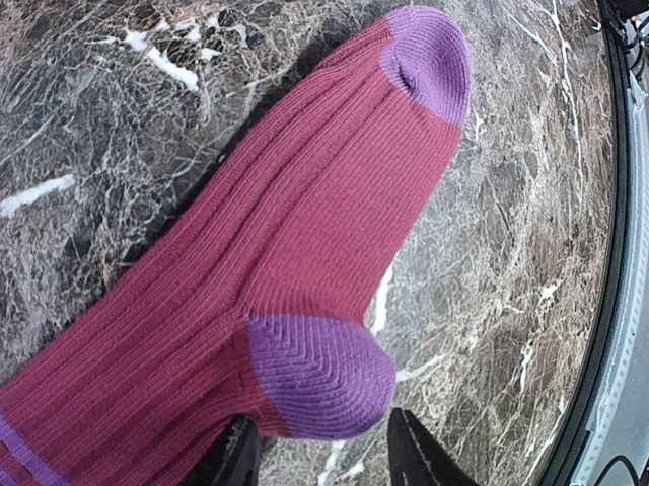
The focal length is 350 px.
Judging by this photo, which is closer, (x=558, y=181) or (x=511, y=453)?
(x=511, y=453)

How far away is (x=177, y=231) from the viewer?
4.04 inches

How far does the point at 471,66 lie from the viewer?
6.51 inches

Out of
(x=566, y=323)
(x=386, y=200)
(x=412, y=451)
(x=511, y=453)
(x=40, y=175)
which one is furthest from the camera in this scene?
(x=566, y=323)

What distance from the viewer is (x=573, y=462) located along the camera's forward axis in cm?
20.4

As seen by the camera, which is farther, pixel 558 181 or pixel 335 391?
pixel 558 181

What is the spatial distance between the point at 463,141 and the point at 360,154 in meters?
0.069

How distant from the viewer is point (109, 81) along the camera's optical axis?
10.0 centimetres

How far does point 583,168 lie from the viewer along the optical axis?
21.0 centimetres

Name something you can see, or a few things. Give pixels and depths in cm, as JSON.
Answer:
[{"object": "maroon ribbed sock", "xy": [304, 223], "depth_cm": 11.5}]

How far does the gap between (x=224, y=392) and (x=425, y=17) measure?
164 mm

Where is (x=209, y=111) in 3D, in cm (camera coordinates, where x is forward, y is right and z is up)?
(11.4, -3.8, 4.7)

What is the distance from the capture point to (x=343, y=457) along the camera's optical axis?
0.126 metres

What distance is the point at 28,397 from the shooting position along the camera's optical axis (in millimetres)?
78

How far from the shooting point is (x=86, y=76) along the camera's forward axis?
97 mm

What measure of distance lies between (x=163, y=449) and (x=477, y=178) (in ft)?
0.581

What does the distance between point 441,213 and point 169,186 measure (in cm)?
11.3

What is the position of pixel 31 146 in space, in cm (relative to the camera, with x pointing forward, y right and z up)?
(9.0, -9.9, 3.4)
